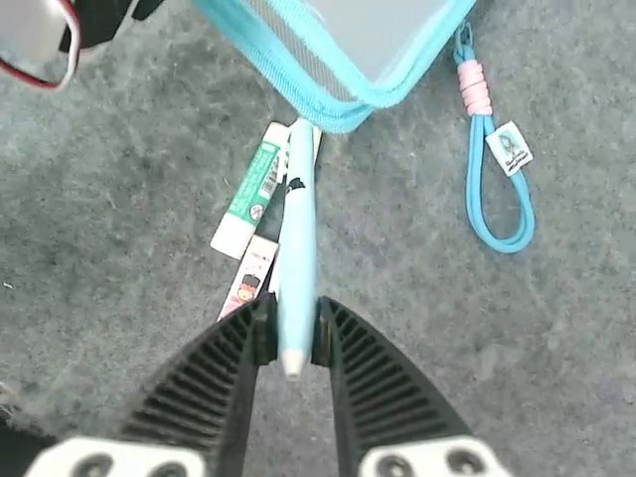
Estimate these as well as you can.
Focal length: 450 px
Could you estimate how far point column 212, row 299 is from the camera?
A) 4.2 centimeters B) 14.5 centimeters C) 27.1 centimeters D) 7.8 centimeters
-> C) 27.1 centimeters
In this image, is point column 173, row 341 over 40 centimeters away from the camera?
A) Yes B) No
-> B) No
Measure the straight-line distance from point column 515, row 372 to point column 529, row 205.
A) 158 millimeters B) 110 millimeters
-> B) 110 millimeters
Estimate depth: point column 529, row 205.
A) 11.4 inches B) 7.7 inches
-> A) 11.4 inches
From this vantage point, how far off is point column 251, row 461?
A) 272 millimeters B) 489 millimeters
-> A) 272 millimeters
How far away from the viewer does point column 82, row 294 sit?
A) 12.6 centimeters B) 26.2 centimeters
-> B) 26.2 centimeters
